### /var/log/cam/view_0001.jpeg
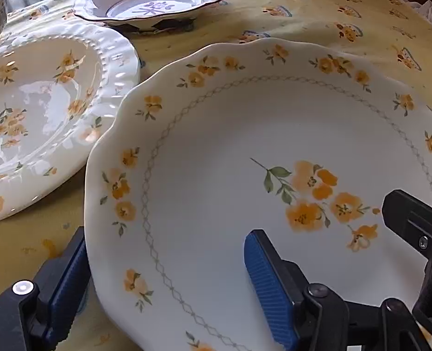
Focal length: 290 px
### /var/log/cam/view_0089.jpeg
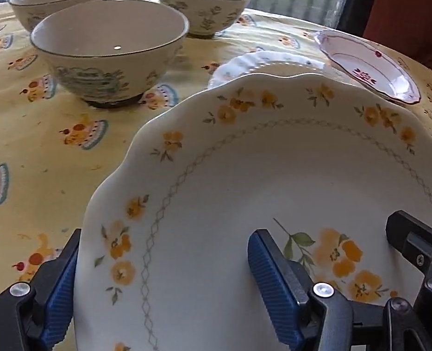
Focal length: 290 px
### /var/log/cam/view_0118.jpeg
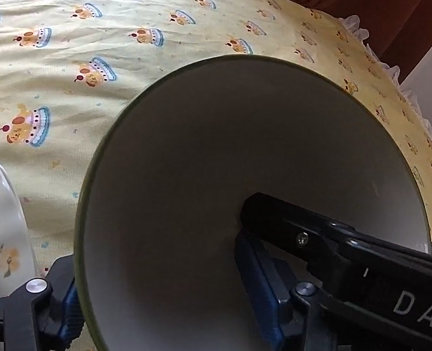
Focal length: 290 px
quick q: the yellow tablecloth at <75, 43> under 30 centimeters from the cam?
yes
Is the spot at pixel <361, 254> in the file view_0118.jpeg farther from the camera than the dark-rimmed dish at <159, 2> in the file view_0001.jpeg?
no
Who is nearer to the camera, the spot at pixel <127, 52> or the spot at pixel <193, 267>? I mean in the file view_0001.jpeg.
the spot at pixel <193, 267>
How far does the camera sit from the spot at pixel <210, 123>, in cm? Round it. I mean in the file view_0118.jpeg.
~11 centimeters
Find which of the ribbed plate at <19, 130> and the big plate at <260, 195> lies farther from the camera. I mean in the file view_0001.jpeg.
the ribbed plate
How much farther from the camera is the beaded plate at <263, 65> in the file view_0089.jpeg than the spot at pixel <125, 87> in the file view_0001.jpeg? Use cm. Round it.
10 centimeters
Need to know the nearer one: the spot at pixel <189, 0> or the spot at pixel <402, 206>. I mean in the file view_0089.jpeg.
the spot at pixel <402, 206>
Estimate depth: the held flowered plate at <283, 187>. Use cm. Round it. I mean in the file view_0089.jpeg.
~15 centimeters
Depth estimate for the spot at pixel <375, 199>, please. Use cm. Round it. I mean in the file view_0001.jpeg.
~14 centimeters
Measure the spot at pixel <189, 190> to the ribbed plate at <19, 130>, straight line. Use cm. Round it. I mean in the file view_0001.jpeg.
~14 centimeters
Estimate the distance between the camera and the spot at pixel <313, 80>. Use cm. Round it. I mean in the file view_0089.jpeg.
~15 centimeters
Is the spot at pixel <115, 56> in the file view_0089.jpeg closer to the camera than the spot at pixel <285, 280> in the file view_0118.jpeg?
no
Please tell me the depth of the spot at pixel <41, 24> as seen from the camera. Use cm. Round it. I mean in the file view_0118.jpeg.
~21 centimeters
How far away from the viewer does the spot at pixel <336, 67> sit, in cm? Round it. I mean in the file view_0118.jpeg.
~41 centimeters
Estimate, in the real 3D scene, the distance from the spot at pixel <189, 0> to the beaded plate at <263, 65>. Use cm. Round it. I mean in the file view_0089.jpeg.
~11 centimeters
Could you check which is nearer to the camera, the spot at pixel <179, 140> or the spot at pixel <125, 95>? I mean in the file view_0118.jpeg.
the spot at pixel <179, 140>
